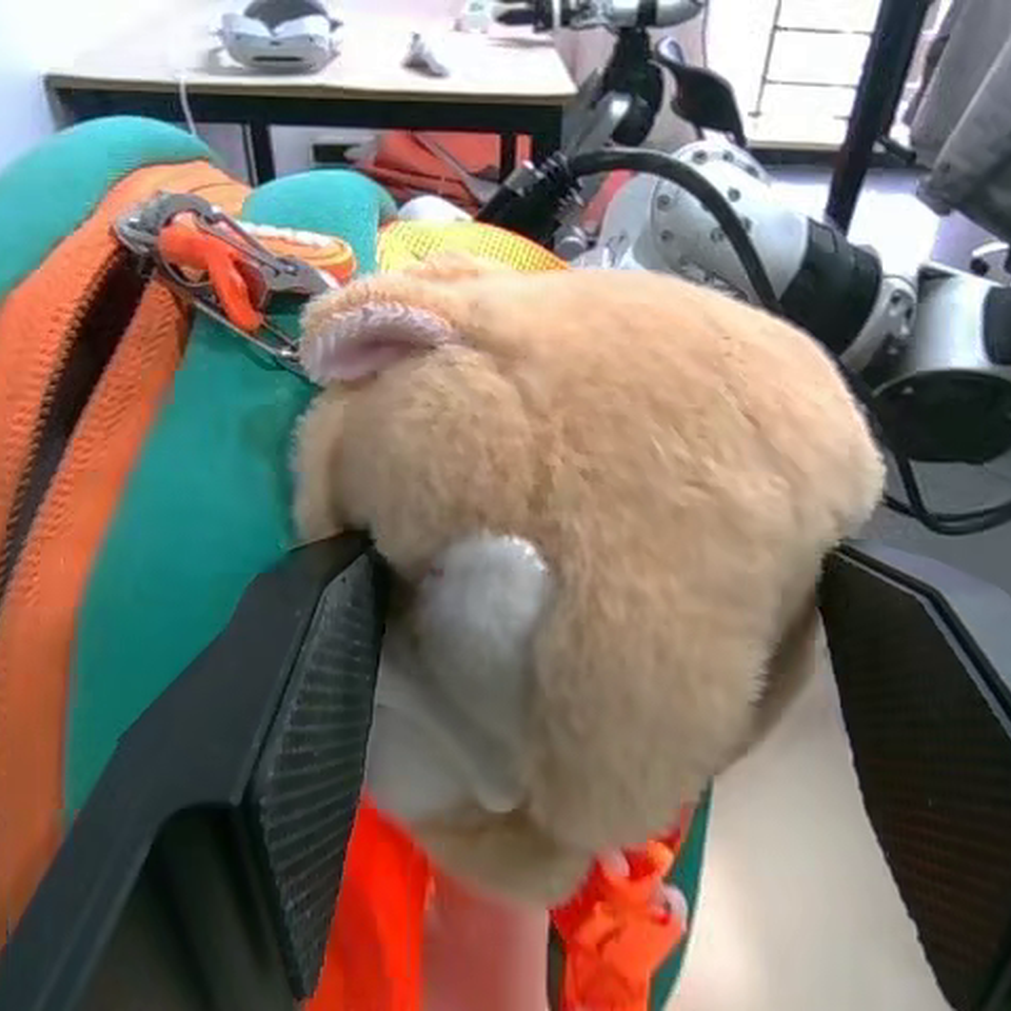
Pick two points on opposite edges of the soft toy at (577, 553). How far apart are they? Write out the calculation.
Actual span ≈ 7.9 cm
Edges: (544, 906), (605, 270)
Span in the image = sqrt((605 - 544)^2 + (906 - 270)^2) = 639 px
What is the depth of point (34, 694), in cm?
10.2
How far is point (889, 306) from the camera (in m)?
0.337
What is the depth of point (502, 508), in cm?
8.9
